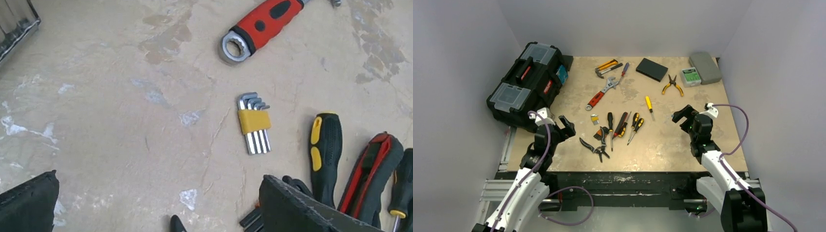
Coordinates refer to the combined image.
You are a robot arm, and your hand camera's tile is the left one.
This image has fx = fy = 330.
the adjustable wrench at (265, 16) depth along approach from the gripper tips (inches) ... 9
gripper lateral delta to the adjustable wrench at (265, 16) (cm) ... right: 10
